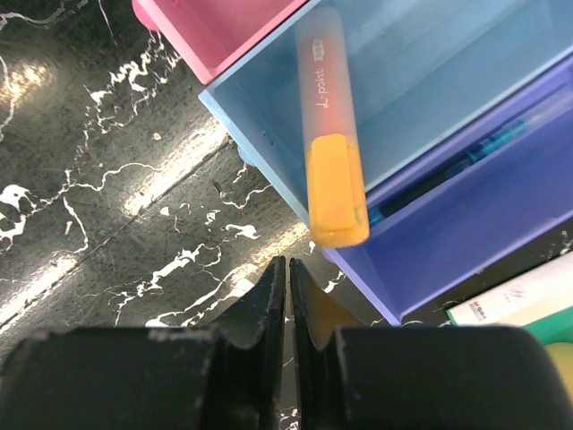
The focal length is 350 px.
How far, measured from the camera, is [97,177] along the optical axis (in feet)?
0.705

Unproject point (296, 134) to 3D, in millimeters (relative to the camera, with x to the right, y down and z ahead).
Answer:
(4, -49, 206)

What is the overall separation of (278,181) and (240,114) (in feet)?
0.113

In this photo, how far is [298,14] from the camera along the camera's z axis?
12.0cm

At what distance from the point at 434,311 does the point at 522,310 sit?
7.0cm

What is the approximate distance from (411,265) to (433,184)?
5.4 cm

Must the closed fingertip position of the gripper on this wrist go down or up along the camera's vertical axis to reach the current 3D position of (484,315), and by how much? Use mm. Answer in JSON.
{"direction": "down", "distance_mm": 58}

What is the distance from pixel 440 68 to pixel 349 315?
16.5 centimetres

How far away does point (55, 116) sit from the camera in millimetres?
197

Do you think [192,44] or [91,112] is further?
[91,112]

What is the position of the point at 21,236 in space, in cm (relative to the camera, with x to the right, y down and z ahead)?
(-17.8, 1.2, 22.9)

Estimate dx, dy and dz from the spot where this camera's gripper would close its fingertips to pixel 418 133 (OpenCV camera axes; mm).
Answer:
(59, -57, 7)

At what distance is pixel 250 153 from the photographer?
0.136m

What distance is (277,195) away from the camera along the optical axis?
9.04 inches

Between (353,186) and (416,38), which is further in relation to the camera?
(416,38)

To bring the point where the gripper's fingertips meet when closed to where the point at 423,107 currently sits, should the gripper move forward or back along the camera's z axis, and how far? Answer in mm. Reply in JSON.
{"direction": "forward", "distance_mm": 24}

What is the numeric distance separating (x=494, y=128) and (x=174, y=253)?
0.734 ft

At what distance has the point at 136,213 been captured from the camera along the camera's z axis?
228 mm

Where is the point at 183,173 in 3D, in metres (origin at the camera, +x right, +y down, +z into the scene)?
(-0.066, -0.028, 0.218)

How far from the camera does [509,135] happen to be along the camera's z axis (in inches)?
8.28

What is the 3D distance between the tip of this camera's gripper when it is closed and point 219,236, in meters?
0.102

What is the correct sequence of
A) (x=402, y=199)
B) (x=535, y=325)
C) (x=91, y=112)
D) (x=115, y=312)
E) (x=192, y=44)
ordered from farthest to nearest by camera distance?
(x=535, y=325) → (x=115, y=312) → (x=402, y=199) → (x=91, y=112) → (x=192, y=44)

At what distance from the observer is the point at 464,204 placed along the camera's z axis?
214mm

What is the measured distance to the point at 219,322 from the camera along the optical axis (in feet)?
0.268

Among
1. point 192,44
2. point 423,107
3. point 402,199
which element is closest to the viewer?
point 192,44

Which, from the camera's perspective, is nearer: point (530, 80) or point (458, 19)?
point (530, 80)

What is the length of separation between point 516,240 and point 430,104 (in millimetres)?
81
